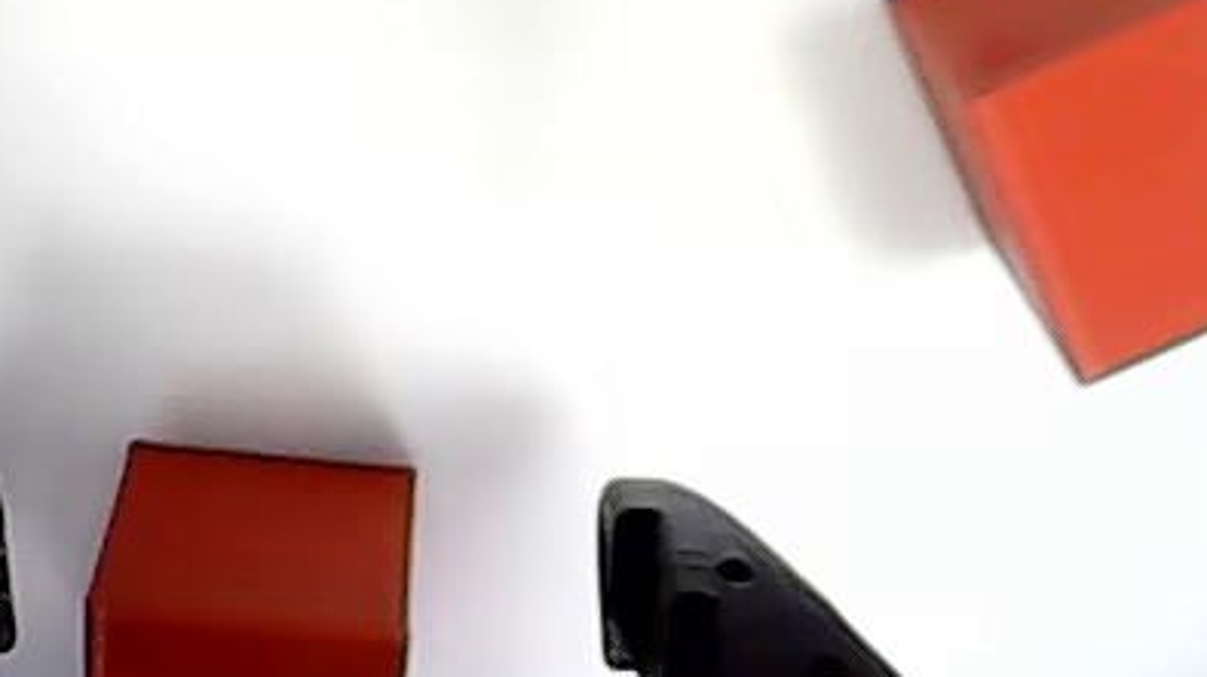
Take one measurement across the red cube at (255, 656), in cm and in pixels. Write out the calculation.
Real size ≈ 1.9 cm
Opposite edges: (91, 641), (402, 671)
Apparent size = √((402 - 91)² + (671 - 641)²) = 312 px
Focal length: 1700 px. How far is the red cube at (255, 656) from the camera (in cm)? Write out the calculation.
Distance = focal length · real size / apparent size = 1700 · 1.9 / 312 = 10.4 cm
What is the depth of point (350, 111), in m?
0.110
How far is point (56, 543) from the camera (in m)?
0.123
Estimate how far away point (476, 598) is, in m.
0.122
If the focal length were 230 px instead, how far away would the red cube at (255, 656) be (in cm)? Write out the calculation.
Distance = focal length · real size / apparent size = 230 · 1.9 / 312 = 1.4 cm
